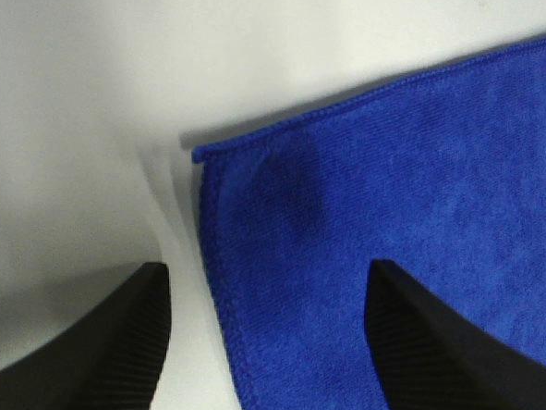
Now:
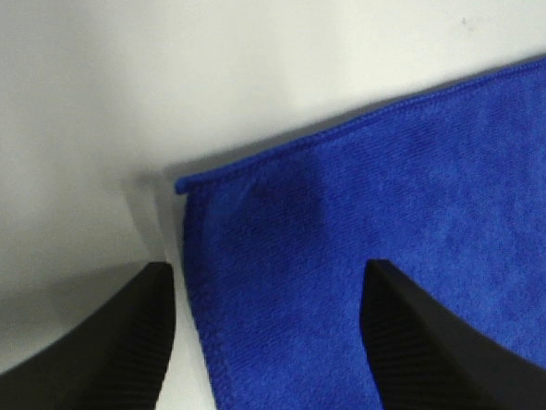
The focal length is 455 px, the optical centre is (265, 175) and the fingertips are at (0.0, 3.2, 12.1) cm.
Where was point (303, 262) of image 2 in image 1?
[315, 233]
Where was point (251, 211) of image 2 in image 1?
[265, 182]
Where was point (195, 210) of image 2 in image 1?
[211, 180]
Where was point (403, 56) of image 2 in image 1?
[415, 30]
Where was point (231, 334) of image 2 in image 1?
[245, 302]
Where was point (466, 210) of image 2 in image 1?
[473, 186]
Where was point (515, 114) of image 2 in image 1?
[523, 91]
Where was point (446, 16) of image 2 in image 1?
out of view
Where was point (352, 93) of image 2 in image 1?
[362, 66]
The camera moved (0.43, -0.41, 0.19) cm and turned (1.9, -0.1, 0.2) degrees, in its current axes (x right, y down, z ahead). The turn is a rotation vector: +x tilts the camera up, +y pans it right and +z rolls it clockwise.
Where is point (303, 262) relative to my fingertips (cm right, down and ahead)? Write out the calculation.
Match in image 1: (315, 233)
Lens distortion: small
With the camera's turn undone = (315, 233) rotated by (-1.9, 0.1, -0.2) degrees = (316, 248)
Shift in y = 248 - 262 = -14 px
Pixels from centre = 248 - 175 = 73 px
Depth = (focal length · move down - pixels from centre · move ahead) / shift = (455 · (-0.41) - 73 · 0.19) / (-14) = (-186.55 - 13.87) / (-14) = -200.42 / (-14) = 14.3 cm
Right of the camera = (x - centre x) · depth / focal length = (303 - 265) · 14.3 / 455 = 1.2 cm
Down from the camera = (y - centre y) · depth / focal length = (262 - 175) · 14.3 / 455 = 2.7 cm
From the fingertips = (right, down, depth) - fingertips = (1.2, 2.7, 14.3) - (0.0, 3.2, 12.1) = (1.2, -0.5, 2.2) cm
If I closed now, would that point be between the fingertips? no
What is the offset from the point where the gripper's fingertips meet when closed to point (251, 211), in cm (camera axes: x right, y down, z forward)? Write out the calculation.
Match in image 1: (265, 182)
Lens distortion: small
With the camera's turn undone = (265, 182) rotated by (-1.9, 0.1, -0.2) degrees = (266, 197)
Shift in x = 266 - 251 = 15 px
Pixels from centre = 266 - 265 = 1 px
Depth = (focal length · move right - pixels from centre · move ahead) / shift = (455 · 0.43 - 1 · 0.19) / 15 = (195.65 - 0.19) / 15 = 195.46 / 15 = 13.0 cm
Right of the camera = (x - centre x) · depth / focal length = (251 - 265) · 13.0 / 455 = -0.4 cm
Down from the camera = (y - centre y) · depth / focal length = (211 - 175) · 13.0 / 455 = 1.0 cm
From the fingertips = (right, down, depth) - fingertips = (-0.4, 1.0, 13.0) - (0.0, 3.2, 12.1) = (-0.4, -2.2, 0.9) cm
If I closed now, would that point be between the fingertips? no
